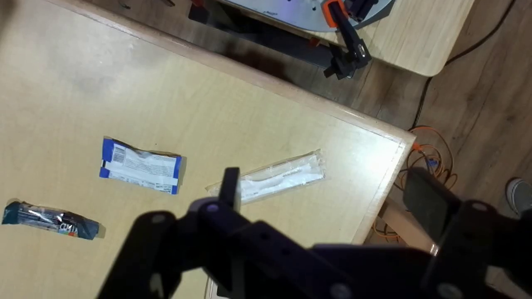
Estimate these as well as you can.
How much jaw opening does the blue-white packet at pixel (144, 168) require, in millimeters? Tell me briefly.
The real-world width of the blue-white packet at pixel (144, 168) is close to 61 millimeters.
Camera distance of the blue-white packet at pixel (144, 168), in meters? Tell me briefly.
The range from the camera to the blue-white packet at pixel (144, 168) is 0.521 meters.
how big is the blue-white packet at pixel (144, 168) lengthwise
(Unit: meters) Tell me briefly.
Measured along its longest side, the blue-white packet at pixel (144, 168) is about 0.136 meters.
